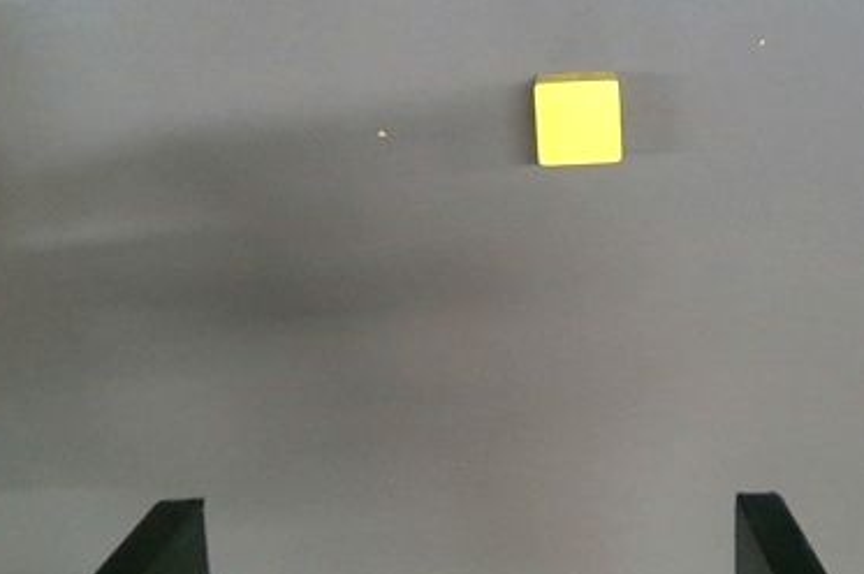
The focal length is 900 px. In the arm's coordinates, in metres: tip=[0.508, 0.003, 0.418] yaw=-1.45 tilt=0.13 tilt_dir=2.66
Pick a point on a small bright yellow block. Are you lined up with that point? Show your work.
Small bright yellow block: pixel (580, 114)
Where the gripper would land: (552, 147)
Error right in the picture ≈ 0.016 m
Error up in the picture ≈ 0.019 m
Picture right, in the arm's axes = (cos(yaw), sin(yaw)) = (cos(-1.45), sin(-1.45)) = (0.121, -0.993)
Picture up, in the arm's axes = (-sin(yaw), cos(yaw)) = (0.993, 0.121)
Move = error right · picture right + error up · picture up = 0.016 · (0.121, -0.993) + 0.019 · (0.993, 0.121) = (0.021, -0.014) m
Goal = tip + move = (0.508, 0.003) + (0.021, -0.014) = (0.529, -0.011) m
Length of the move = √(0.021² + (-0.014)²) = 0.025 m
Lined up (within 0.02 m)? 0.025 ≥ 0.02, so no
